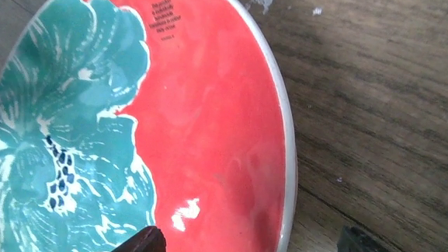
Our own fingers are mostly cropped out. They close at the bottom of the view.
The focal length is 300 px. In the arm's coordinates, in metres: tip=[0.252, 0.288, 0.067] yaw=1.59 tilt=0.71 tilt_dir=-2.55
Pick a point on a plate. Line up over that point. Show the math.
Plate: pixel (145, 114)
Spot straight below the gripper: (269, 237)
Gap right in the image ≈ -0.074 m
Gap up in the image ≈ 0.054 m
Image right, in the arm's axes = (cos(yaw), sin(yaw)) = (cos(1.59), sin(1.59)) = (-0.019, 1.000)
Image up, in the arm's axes = (-sin(yaw), cos(yaw)) = (-1.000, -0.019)
Move = gap right × image right + gap up × image up = -0.074 × (-0.019, 1.000) + 0.054 × (-1.000, -0.019) = (-0.053, -0.075) m
Goal = tip + move = (0.252, 0.288) + (-0.053, -0.075) = (0.199, 0.213) m
Length of the move = √((-0.053)² + (-0.075)²) = 0.092 m
Already lined up (within 0.02 m)? 0.092 ≥ 0.02, so no
